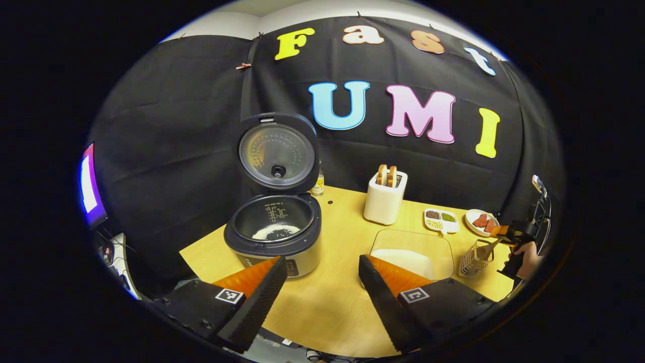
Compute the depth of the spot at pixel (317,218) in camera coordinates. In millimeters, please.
378 mm
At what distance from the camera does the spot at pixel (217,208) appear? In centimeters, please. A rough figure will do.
88 cm
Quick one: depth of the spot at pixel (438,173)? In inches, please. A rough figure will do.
26 in
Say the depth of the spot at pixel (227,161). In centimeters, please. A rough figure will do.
90 cm
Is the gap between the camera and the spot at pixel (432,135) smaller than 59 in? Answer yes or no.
Yes
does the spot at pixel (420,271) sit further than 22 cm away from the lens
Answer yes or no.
Yes
